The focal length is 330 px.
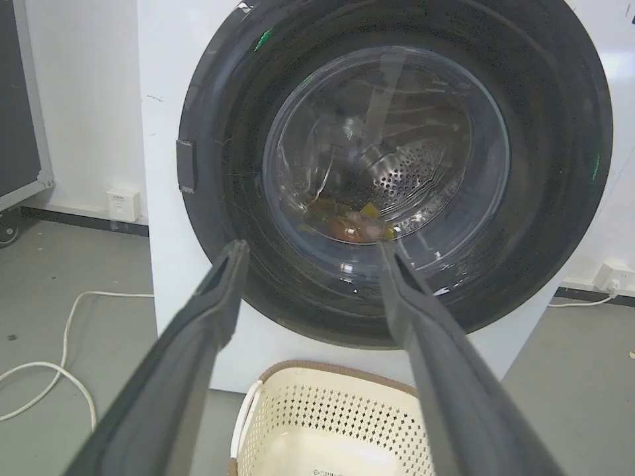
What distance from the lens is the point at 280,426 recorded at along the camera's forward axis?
0.58 metres

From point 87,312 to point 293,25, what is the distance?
0.80m

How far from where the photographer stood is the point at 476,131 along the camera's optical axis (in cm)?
39.7

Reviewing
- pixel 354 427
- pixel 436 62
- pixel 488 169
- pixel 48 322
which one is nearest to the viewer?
pixel 436 62

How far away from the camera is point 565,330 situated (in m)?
0.98

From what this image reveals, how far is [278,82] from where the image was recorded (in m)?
0.36

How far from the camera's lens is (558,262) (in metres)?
0.40

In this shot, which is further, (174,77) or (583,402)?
(583,402)

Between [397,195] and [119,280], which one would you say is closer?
[397,195]

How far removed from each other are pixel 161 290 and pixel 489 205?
1.613 ft

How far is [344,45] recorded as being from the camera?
1.109ft

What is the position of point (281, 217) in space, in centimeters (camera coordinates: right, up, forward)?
(-5.2, 2.9, 45.8)

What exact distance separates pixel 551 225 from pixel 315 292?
0.31 meters

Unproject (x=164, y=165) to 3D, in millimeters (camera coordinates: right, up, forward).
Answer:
(-197, 92, 410)

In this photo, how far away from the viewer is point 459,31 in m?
0.31

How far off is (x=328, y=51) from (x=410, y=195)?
0.717 feet

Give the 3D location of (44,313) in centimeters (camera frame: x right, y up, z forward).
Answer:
(-64.5, -18.0, 74.4)

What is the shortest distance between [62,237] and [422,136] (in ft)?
3.75

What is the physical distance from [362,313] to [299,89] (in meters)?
0.31

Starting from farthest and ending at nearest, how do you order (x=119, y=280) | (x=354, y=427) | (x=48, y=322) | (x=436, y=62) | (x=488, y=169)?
1. (x=119, y=280)
2. (x=48, y=322)
3. (x=354, y=427)
4. (x=488, y=169)
5. (x=436, y=62)

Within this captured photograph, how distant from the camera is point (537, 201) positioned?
0.38 meters

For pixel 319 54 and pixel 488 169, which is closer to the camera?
pixel 319 54

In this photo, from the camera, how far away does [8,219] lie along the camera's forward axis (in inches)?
36.28
